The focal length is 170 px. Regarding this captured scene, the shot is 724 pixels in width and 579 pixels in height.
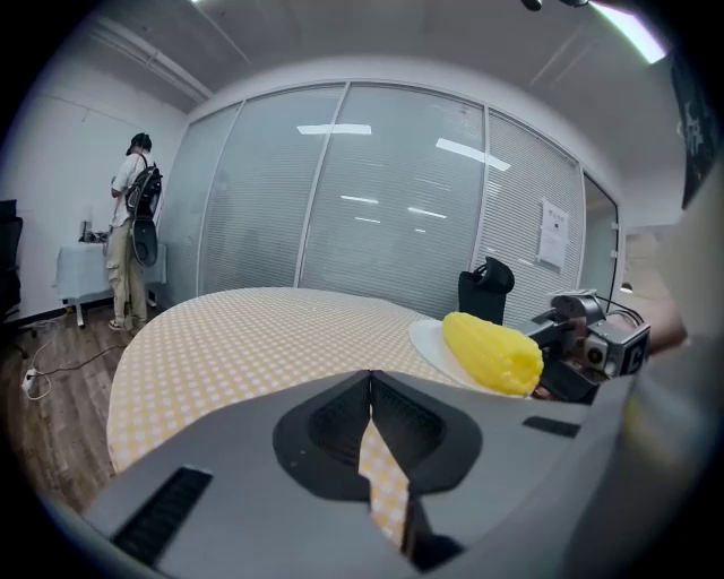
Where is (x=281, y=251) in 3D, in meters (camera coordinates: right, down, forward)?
(-0.568, -0.262, 1.082)

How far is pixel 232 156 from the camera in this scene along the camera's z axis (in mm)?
1025

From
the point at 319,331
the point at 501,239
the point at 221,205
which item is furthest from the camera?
the point at 221,205

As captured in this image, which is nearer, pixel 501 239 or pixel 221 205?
pixel 501 239

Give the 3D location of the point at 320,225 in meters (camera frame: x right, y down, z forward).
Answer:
(-0.280, -0.413, 1.036)

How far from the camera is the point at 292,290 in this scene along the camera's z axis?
30.53 inches

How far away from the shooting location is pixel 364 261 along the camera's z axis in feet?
3.40

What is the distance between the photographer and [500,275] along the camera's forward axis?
76.1 cm

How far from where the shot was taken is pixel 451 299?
1.01 m

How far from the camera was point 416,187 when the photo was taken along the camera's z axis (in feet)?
3.09

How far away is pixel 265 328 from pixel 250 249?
1028mm

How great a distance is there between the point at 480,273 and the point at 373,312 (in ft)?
2.17

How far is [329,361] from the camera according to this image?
0.31m

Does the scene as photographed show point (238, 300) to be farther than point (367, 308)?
No

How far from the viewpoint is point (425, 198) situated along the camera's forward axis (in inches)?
37.20

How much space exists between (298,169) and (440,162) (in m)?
0.96

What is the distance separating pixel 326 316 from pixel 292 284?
26.53 inches

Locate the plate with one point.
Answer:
[429, 338]
